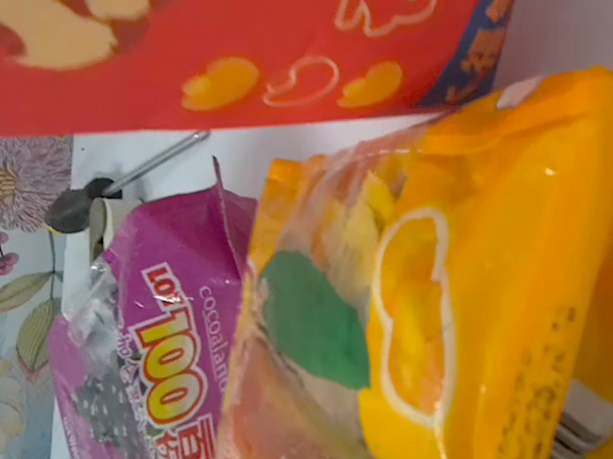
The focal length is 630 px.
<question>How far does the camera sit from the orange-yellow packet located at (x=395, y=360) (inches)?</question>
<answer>The range from the camera to the orange-yellow packet located at (x=395, y=360) is 4.4 inches.</answer>
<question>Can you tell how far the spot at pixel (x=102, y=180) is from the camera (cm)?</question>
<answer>Along the camera's viewing axis, the spot at pixel (x=102, y=180) is 51.5 centimeters out.</answer>
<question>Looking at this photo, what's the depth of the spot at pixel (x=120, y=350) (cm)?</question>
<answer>The spot at pixel (x=120, y=350) sits 30.0 centimeters from the camera.</answer>
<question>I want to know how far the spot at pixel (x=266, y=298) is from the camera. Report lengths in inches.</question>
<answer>In camera coordinates, the spot at pixel (x=266, y=298) has a depth of 6.6 inches.</answer>
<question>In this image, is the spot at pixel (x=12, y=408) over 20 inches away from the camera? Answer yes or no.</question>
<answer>yes</answer>
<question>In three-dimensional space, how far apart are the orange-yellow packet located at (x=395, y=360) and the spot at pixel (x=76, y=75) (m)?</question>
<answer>Between the orange-yellow packet located at (x=395, y=360) and the spot at pixel (x=76, y=75), the distance is 0.076 meters.</answer>
